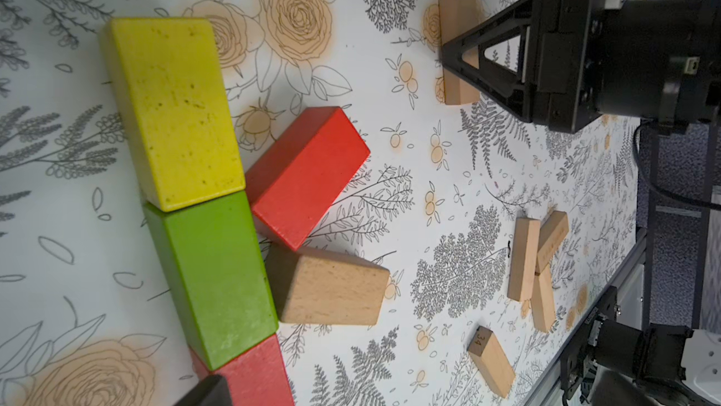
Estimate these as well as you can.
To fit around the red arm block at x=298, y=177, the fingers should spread 1.5 inches.
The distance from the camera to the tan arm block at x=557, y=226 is 16.0 inches.
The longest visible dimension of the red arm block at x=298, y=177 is 2.4 inches.
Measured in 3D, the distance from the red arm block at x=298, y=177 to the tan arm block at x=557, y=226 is 12.8 inches.
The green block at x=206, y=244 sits 5.4 inches from the camera.
